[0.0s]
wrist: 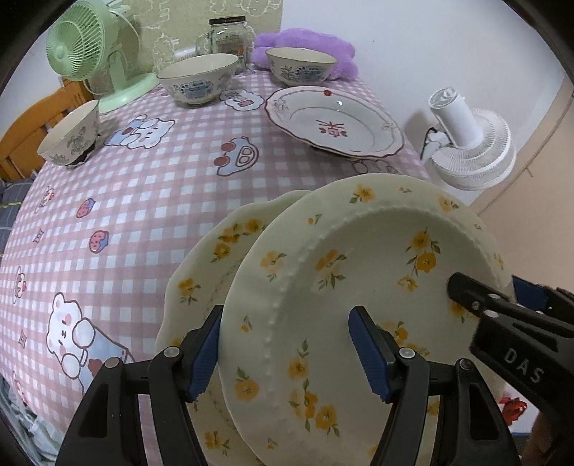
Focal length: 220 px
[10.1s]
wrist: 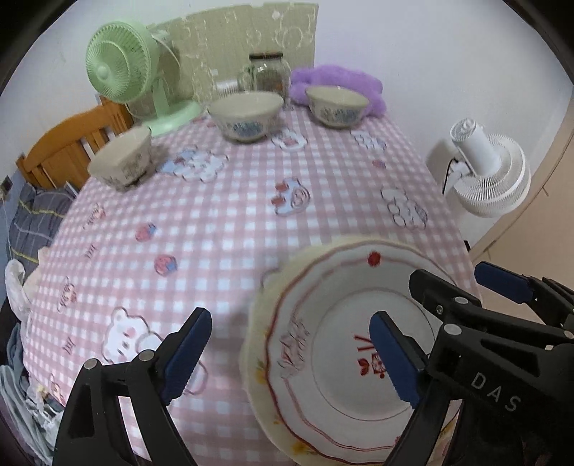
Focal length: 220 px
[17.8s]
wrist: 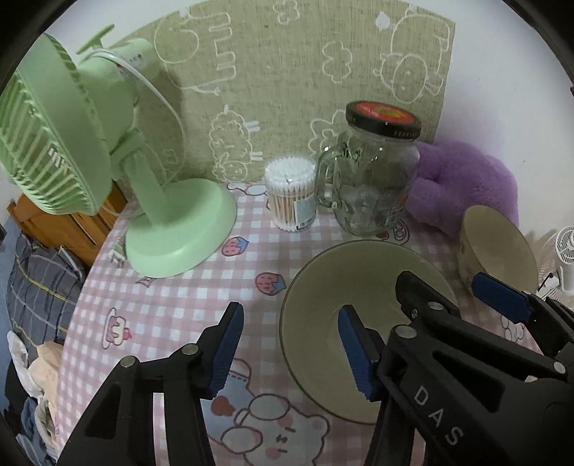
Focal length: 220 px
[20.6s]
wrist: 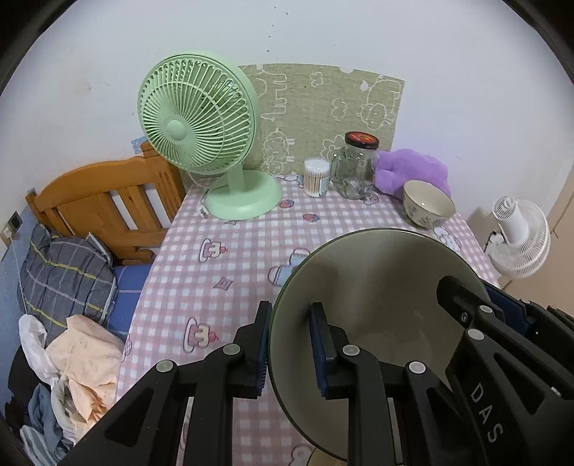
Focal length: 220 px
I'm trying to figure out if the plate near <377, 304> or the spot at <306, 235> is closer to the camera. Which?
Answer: plate near <377, 304>
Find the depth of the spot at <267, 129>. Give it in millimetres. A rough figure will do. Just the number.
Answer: 451
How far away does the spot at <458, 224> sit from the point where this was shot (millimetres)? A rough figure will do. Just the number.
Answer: 430
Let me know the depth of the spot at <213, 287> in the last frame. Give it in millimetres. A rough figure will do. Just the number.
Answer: 326
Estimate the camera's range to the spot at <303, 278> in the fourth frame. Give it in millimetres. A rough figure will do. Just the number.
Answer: 110
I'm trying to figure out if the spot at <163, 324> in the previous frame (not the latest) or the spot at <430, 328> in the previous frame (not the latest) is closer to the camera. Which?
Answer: spot at <430, 328> in the previous frame (not the latest)
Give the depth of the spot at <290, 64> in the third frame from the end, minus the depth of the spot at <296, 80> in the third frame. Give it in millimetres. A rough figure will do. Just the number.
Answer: 197
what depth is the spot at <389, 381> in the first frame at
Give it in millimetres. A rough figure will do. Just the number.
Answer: 63
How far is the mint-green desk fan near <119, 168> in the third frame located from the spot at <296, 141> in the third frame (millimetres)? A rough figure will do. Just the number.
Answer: 220
